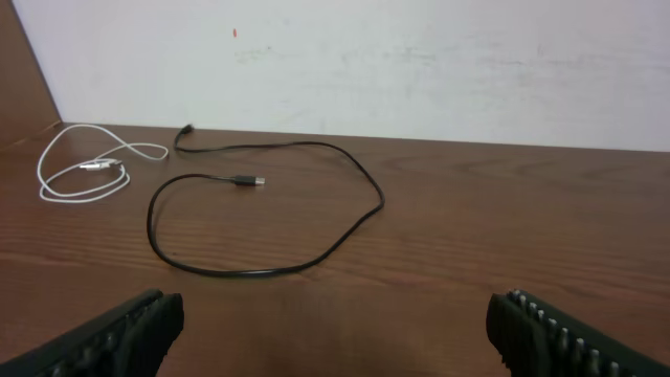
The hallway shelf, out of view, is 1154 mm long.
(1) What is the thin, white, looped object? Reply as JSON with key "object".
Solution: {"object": "cable"}
(2) Tell me the distance from the viewpoint to the pale wall located at (419, 63). Use m. A rough figure will do. Answer in JSON.
Solution: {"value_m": 0.55}
(3) What is the depth value of the point at (482, 224) in m? A rough figure will do. Answer in JSON.
Solution: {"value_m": 0.41}
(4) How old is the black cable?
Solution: I can't tell the black cable's age from a photo.
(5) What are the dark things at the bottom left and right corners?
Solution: They appear to be the gripper's fingers.
(6) does the camera sit more than 1 metre from the point at (197, 138)
Answer in JSON.
Solution: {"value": false}
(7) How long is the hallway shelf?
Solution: 1154 mm
(8) Which is closer to where the photo was taken from, the point at (503, 175) or the point at (627, 237)? Answer in JSON.
Solution: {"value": "point at (627, 237)"}
